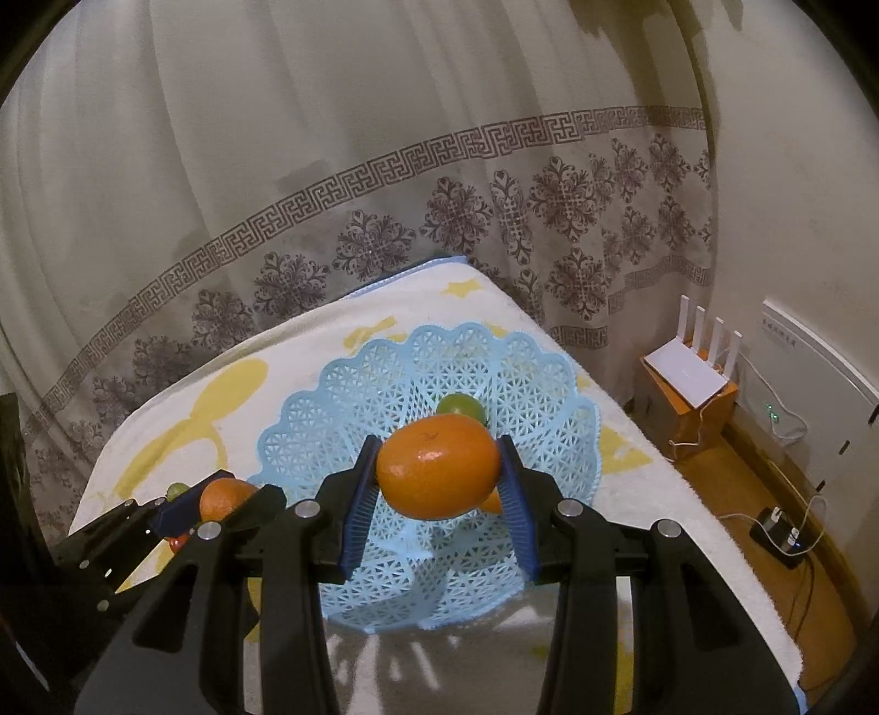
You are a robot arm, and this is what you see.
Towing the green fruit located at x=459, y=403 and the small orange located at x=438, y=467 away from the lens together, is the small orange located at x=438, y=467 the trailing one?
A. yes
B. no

A. yes

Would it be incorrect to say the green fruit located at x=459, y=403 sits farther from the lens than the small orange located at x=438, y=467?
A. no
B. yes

A. no

